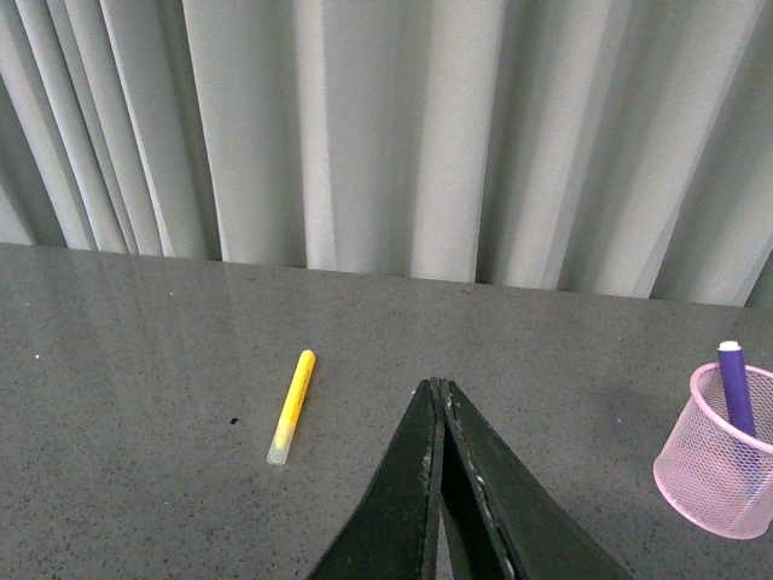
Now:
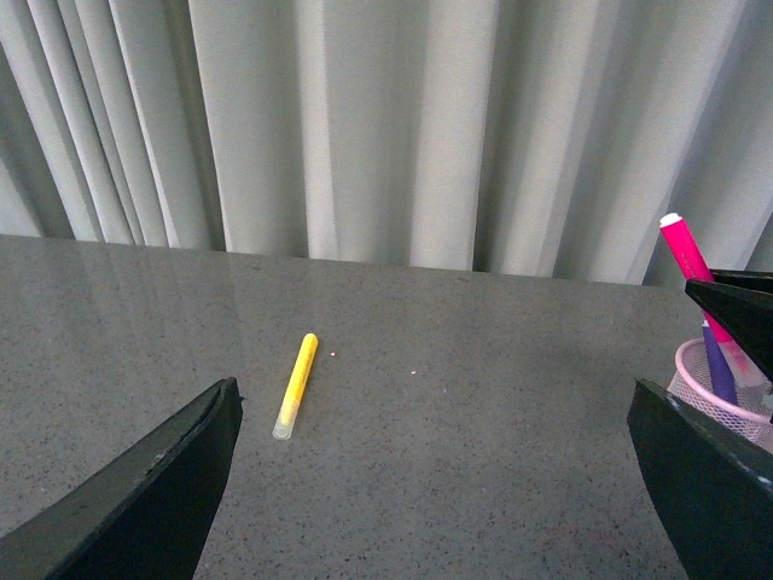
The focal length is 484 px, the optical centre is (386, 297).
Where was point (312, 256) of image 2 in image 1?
[310, 267]
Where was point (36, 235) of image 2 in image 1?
[27, 242]
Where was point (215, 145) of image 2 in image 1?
[211, 153]
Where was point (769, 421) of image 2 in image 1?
out of view
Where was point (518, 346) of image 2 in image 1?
[523, 363]
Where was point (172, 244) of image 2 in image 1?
[166, 253]
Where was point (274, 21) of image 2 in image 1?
[272, 25]
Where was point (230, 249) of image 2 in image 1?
[226, 259]
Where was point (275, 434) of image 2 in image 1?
[270, 459]
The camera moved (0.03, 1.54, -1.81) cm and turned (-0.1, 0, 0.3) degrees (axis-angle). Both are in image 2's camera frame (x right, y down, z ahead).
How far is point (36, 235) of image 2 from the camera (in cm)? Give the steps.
In image 1: (27, 242)
Lens distortion: small
Without the rotation = (27, 242) rotated by (0.1, 0, -0.3) degrees = (27, 243)
Disparity in x = 27 - 36 = -9 px, too small to triangulate
Estimated depth: about 71.9 cm
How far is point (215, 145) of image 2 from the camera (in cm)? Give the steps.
In image 1: (211, 153)
Lens distortion: small
Without the rotation = (211, 153) rotated by (0.1, 0, -0.3) degrees = (210, 153)
Disparity in y = 153 - 145 = 8 px, too small to triangulate
Estimated depth: about 59.1 cm
